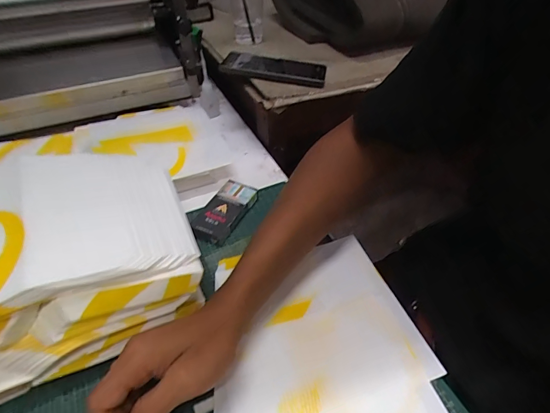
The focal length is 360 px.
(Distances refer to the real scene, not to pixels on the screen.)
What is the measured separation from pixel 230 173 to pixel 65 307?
0.297m

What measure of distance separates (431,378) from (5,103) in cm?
67.8

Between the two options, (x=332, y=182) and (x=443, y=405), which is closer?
(x=443, y=405)

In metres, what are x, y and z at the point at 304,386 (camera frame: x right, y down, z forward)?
(0.026, 0.158, 0.311)

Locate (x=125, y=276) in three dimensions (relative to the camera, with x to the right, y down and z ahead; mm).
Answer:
(-123, 57, 292)

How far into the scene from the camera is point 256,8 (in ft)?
2.374

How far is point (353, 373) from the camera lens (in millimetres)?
319

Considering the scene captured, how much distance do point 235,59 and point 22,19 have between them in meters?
0.442

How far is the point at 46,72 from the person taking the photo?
76.6 centimetres

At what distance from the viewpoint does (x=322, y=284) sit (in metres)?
0.391

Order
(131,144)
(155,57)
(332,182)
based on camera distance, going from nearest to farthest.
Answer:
(332,182), (131,144), (155,57)

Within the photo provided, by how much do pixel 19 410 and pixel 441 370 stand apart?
0.372 meters

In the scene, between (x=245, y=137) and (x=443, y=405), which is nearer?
(x=443, y=405)

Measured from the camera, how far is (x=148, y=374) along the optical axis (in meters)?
0.267

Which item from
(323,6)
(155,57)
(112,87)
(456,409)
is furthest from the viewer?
(323,6)

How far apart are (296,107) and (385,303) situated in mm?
301

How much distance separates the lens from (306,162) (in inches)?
15.47

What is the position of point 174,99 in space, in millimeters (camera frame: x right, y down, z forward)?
(-188, -199, 665)

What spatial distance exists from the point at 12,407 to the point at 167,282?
173 mm

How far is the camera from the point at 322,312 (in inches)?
14.45

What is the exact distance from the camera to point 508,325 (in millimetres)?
443

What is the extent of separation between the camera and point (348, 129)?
15.65 inches

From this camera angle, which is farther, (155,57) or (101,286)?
(155,57)
